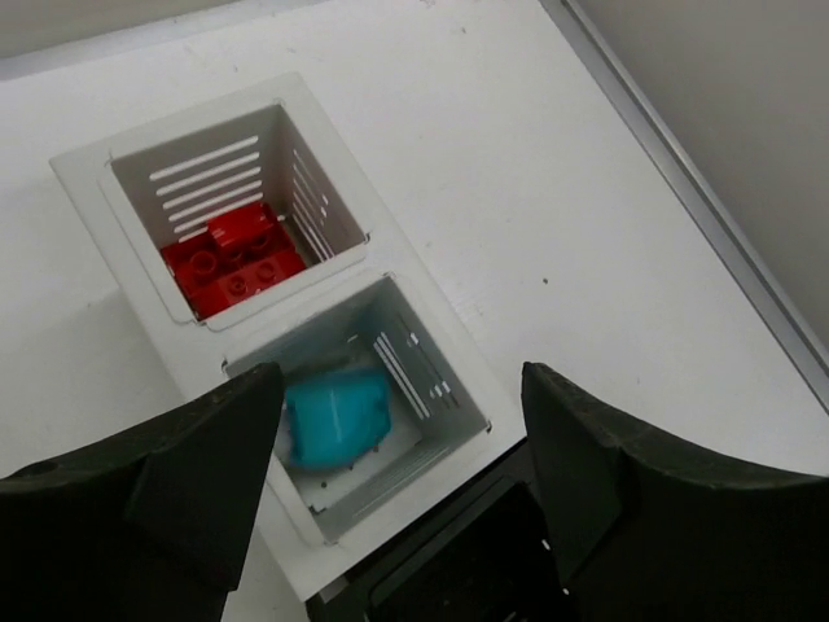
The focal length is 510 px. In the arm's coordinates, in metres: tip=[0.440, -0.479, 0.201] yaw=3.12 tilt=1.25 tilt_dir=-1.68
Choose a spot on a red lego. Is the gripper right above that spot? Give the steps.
Red lego: pixel (246, 253)
Where the gripper would land: (348, 426)
Gap right in the image ~ -0.059 m
Gap up in the image ~ 0.095 m
Image right, in the arm's axes = (cos(yaw), sin(yaw)) = (cos(3.12), sin(3.12)) = (-1.000, 0.022)
Image up, in the arm's axes = (-sin(yaw), cos(yaw)) = (-0.022, -1.000)
Move = gap right * image right + gap up * image up = -0.059 * (-1.000, 0.022) + 0.095 * (-0.022, -1.000) = (0.057, -0.096) m
Goal = tip + move = (0.440, -0.479) + (0.057, -0.096) = (0.497, -0.575) m
Distance to move = sqrt(0.057**2 + (-0.096)**2) = 0.112 m
Lined up (within 0.02 m)? 0.112 >= 0.02, so no
